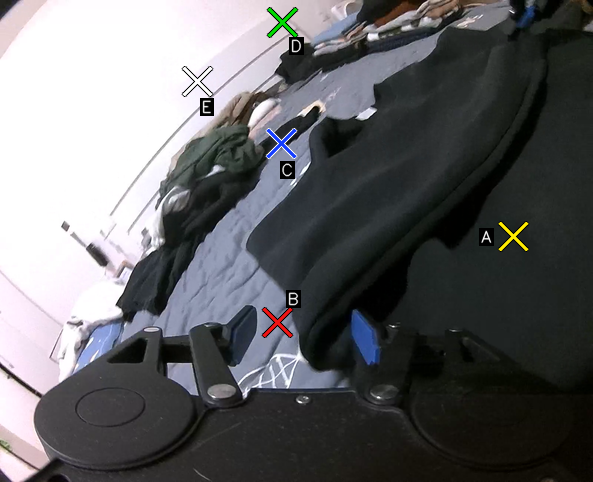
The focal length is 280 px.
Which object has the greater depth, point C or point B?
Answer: Point C
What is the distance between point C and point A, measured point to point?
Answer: 62.9 centimetres
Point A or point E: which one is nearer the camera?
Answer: Point A
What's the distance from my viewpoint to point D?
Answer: 135.7 centimetres
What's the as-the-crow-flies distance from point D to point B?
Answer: 186.8 centimetres
